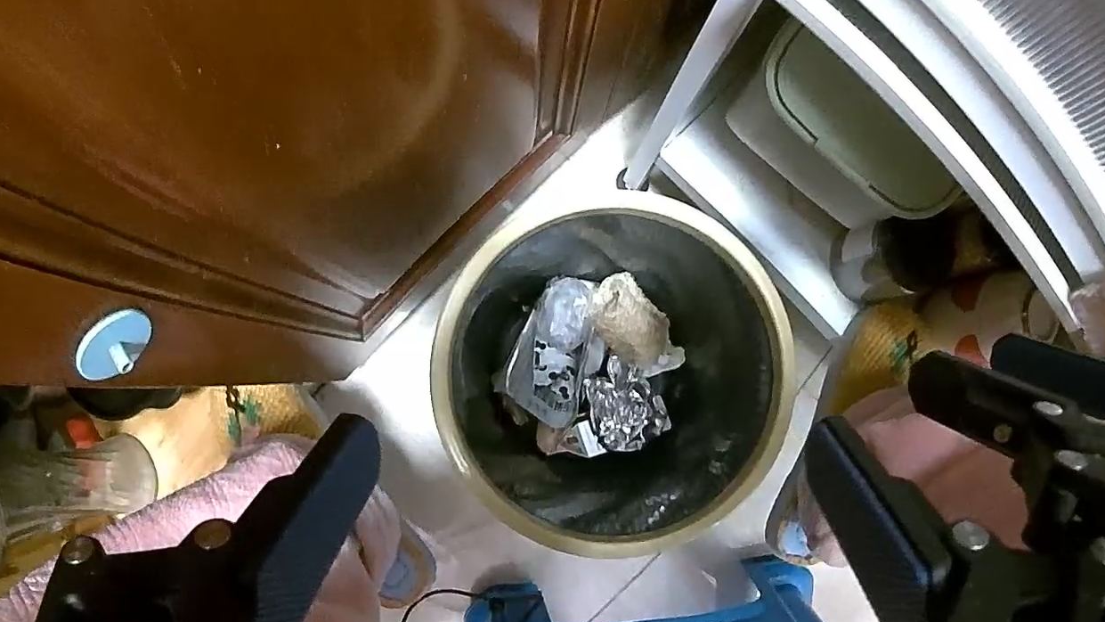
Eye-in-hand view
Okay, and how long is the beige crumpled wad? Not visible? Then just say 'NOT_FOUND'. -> Around 4.1 inches, longest side.
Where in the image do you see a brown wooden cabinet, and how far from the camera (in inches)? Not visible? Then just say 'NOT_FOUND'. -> (251, 13), 4.7 inches
